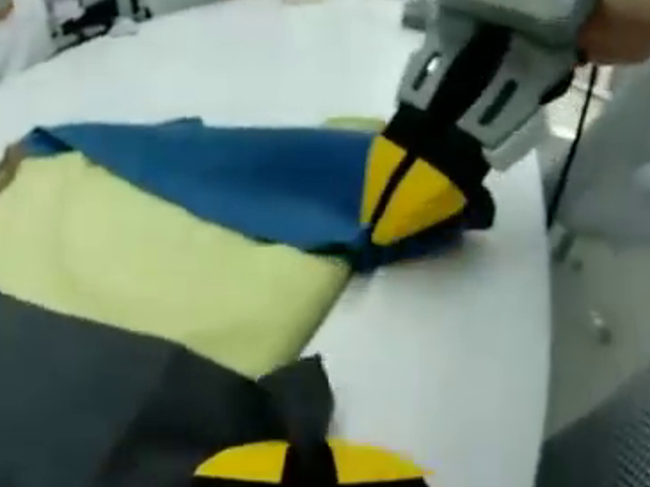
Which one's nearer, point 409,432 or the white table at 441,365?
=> point 409,432
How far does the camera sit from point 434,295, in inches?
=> 7.3 in
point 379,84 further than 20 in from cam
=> no
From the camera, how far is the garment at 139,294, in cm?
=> 17.1 cm
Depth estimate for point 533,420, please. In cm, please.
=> 13.4 cm
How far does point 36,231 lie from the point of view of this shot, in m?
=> 0.206 m
